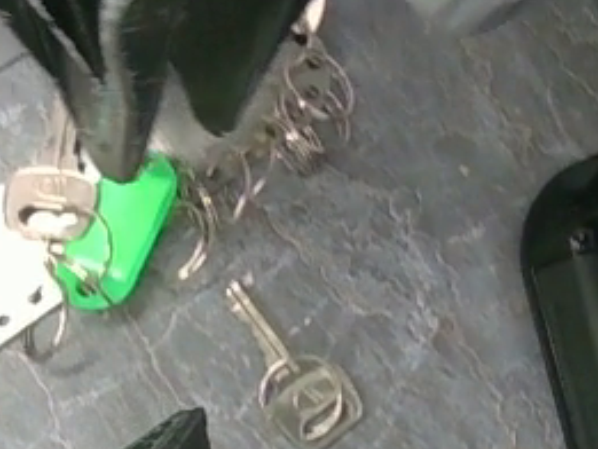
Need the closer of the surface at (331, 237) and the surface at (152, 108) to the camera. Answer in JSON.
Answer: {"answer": "surface at (152, 108)"}
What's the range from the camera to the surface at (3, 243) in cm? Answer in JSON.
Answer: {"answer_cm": 28}
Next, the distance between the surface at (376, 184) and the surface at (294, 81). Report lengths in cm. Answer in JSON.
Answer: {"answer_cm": 4}
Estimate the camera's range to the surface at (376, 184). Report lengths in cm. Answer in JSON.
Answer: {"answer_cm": 30}
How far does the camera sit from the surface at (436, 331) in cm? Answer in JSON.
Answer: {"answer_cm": 29}
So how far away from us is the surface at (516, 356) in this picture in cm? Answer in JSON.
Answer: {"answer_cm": 29}
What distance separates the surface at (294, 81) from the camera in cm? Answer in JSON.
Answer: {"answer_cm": 30}
